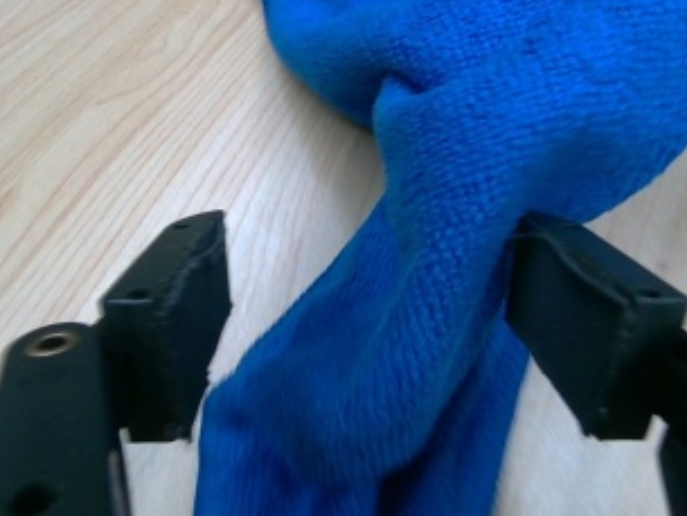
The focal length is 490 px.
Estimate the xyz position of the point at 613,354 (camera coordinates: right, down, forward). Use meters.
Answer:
(0.039, 0.014, 0.072)

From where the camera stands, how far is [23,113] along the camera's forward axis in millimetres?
179

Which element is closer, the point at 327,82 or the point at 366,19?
the point at 366,19

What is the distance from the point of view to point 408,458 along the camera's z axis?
0.10 meters

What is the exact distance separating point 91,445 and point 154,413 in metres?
0.02

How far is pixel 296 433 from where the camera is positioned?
3.97 inches

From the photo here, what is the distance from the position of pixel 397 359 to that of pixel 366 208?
73 millimetres

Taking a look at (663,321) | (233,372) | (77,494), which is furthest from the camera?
(233,372)

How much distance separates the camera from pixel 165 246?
0.284 feet

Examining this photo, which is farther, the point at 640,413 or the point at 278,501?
the point at 278,501

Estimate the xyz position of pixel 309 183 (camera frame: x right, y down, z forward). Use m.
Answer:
(-0.011, -0.024, 0.161)

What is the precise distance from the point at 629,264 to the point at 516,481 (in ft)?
0.22

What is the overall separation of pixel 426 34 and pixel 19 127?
0.492 feet

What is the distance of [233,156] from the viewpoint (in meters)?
0.17

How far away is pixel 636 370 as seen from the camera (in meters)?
0.07

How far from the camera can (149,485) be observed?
0.12 meters

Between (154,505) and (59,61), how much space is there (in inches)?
6.71

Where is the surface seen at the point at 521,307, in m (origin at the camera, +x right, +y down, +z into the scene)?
(0.035, 0.010, 0.097)

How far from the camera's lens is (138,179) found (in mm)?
163

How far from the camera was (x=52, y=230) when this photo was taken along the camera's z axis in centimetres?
15.4

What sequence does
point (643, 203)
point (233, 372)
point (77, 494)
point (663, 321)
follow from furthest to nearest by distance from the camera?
point (643, 203) > point (233, 372) > point (663, 321) > point (77, 494)

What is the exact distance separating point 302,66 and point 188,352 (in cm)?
12.1

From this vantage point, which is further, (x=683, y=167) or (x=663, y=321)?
(x=683, y=167)
